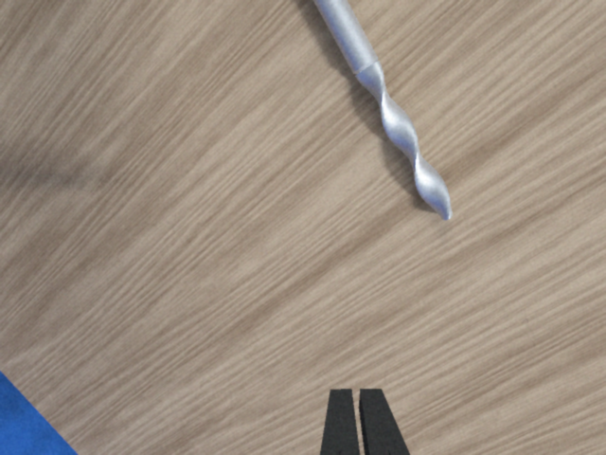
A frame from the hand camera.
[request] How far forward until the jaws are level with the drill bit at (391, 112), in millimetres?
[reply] 89mm
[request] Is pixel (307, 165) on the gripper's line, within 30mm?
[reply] yes
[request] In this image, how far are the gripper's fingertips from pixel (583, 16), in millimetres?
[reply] 133mm
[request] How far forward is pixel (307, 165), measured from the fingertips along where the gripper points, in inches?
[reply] 3.9in
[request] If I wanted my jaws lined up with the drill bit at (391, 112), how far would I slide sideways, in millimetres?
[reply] right: 20mm
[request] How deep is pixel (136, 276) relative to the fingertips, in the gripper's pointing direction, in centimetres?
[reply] 10.5cm
